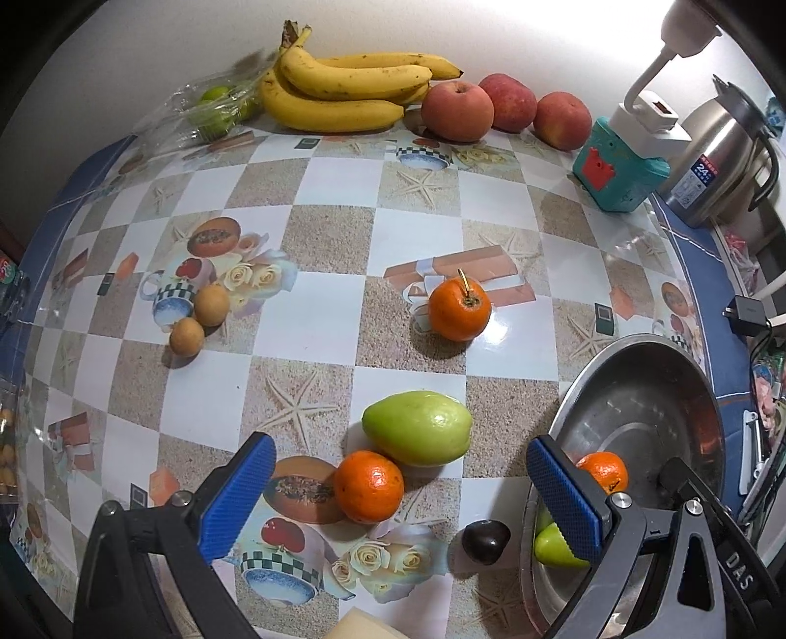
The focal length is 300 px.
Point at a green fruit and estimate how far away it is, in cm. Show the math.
Location: (418, 426)
Opposite edges: (363, 428), (470, 428)
Span in pixels = 470 - 363 = 107 px
Physical span ≈ 5.2 cm
Depth = focal length · physical span / span in pixels = 300 · 5.2 / 107 = 14.6 cm
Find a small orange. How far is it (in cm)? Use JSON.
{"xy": [367, 482], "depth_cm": 12.8}
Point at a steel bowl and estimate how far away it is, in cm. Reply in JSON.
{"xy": [642, 402], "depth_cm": 18.1}
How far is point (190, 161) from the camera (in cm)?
23.5
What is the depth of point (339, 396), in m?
0.173
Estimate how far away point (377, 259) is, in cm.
20.2
